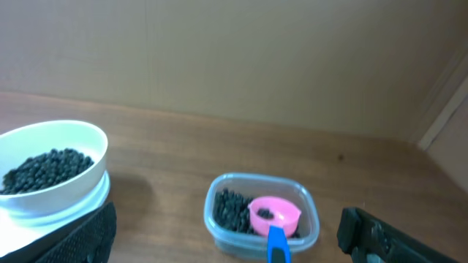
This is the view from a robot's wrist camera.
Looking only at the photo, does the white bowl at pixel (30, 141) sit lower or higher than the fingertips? higher
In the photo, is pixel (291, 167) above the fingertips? yes
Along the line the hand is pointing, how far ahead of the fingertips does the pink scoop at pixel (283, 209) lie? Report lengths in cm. about 22.1 centimetres
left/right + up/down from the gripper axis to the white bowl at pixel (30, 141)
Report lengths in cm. left by 33.3 centimetres, down by 10.5 centimetres
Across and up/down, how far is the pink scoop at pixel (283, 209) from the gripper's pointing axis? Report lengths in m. right by 0.081 metres, down by 0.200 metres
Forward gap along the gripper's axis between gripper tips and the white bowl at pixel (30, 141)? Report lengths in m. about 0.270 metres
